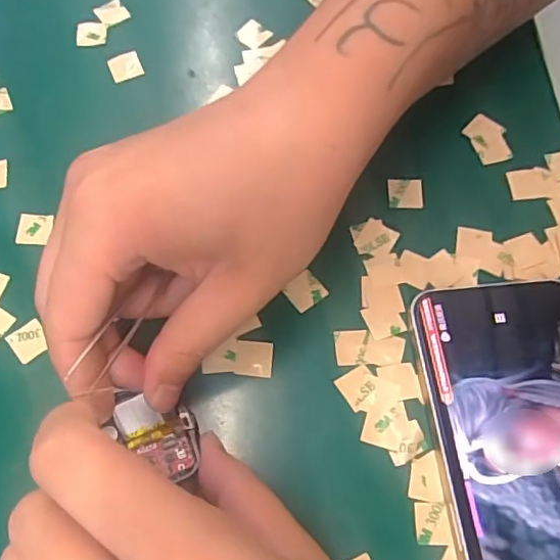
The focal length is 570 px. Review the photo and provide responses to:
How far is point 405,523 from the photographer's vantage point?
20.8cm

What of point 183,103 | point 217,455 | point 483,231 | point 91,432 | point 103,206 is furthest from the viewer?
point 183,103

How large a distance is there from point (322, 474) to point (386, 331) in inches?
2.57

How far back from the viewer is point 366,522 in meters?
0.208

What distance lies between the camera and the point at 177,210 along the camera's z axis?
0.565 ft

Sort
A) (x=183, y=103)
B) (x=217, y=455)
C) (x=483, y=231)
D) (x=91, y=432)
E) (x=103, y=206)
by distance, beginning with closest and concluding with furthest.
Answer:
(x=91, y=432) → (x=103, y=206) → (x=217, y=455) → (x=483, y=231) → (x=183, y=103)

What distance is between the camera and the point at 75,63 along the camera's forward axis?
0.302m

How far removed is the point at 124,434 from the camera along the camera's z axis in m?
0.208

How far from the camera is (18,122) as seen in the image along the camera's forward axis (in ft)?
0.929

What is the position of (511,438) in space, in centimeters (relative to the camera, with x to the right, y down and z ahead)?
(8.7, 6.1, 21.8)

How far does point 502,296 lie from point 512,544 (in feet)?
0.320

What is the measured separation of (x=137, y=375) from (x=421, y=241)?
13.8cm

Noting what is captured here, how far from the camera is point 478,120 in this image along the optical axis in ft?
0.974

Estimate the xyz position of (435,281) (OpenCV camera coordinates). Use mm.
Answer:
(67, 2, 255)

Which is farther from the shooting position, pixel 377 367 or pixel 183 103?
pixel 183 103

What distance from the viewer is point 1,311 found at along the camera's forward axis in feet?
0.773

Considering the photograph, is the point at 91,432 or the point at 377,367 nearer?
the point at 91,432

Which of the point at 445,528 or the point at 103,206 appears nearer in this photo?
the point at 103,206

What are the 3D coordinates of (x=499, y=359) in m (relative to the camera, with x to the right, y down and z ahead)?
(0.086, 0.033, 0.233)

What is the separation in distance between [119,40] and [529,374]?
0.255 m

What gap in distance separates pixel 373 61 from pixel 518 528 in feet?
0.554

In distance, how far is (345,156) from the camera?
19.6 centimetres

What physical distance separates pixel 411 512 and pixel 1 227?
21.2 cm
